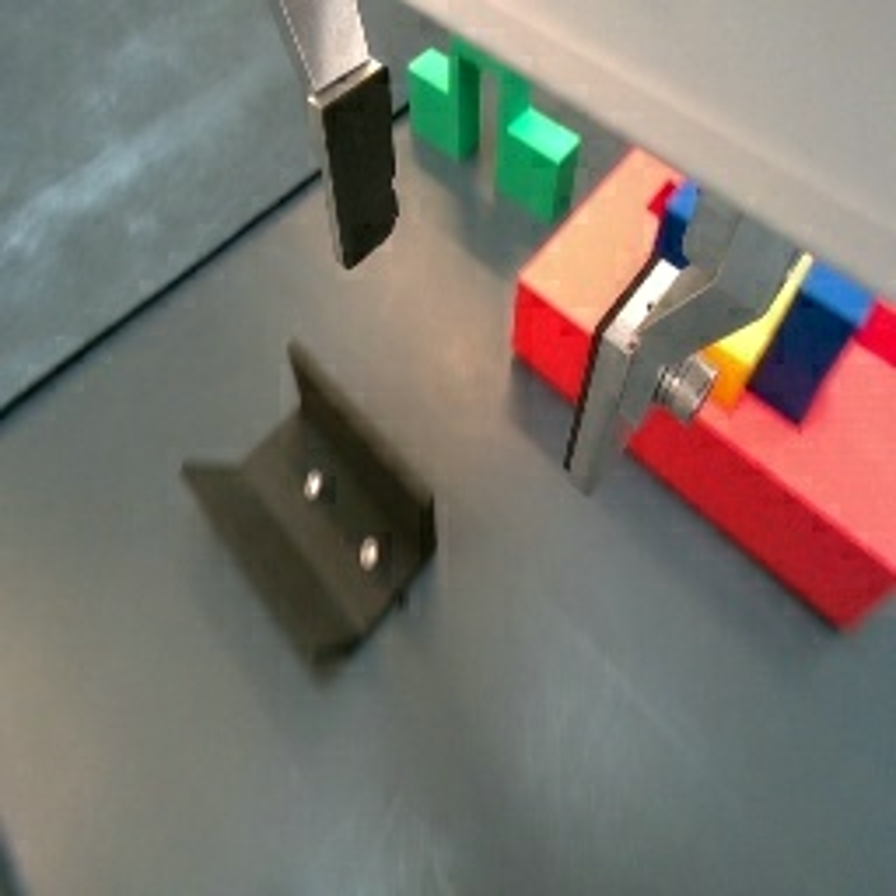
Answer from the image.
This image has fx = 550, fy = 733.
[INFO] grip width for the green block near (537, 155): 60 millimetres.
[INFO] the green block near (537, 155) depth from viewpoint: 419 millimetres.
